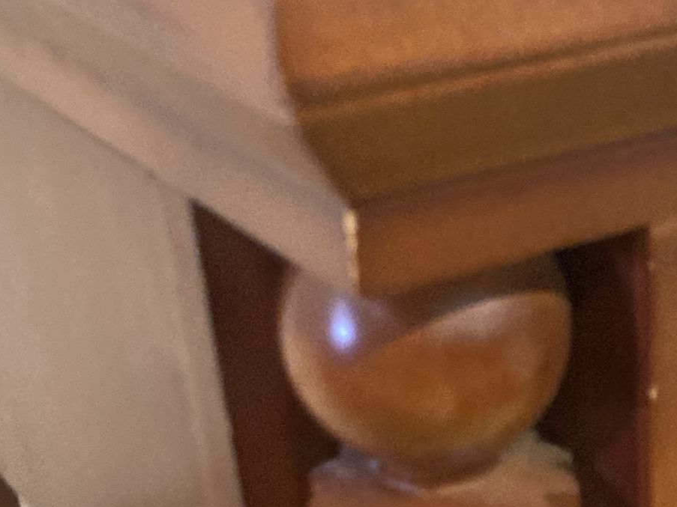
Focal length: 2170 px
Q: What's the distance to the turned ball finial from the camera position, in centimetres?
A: About 35.5 cm.
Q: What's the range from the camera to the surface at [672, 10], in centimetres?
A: About 33.9 cm.
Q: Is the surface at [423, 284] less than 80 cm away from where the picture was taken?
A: Yes.
